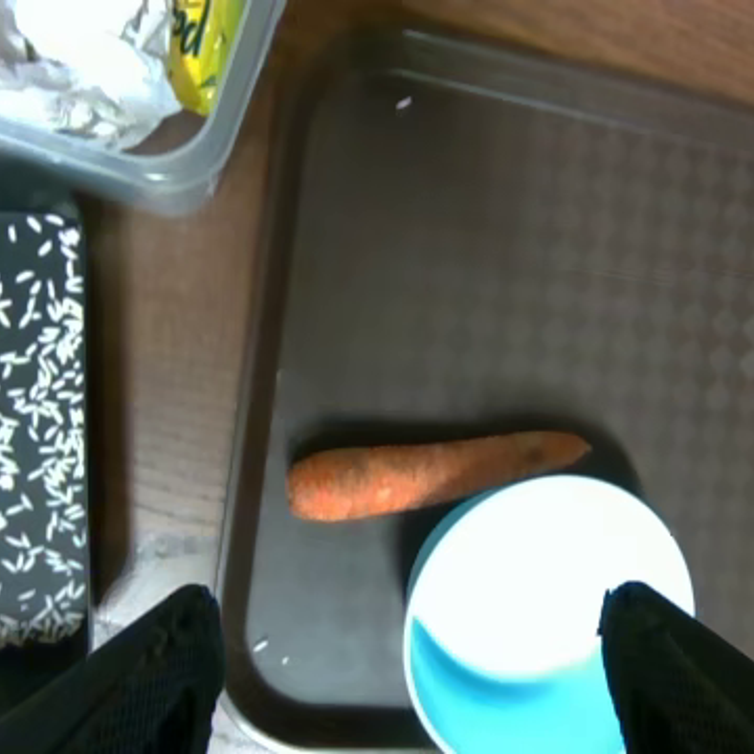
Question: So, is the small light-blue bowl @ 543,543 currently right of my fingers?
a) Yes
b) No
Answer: a

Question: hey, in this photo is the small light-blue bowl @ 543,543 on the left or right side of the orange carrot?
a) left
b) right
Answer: b

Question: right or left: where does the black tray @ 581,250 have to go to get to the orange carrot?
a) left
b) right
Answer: a

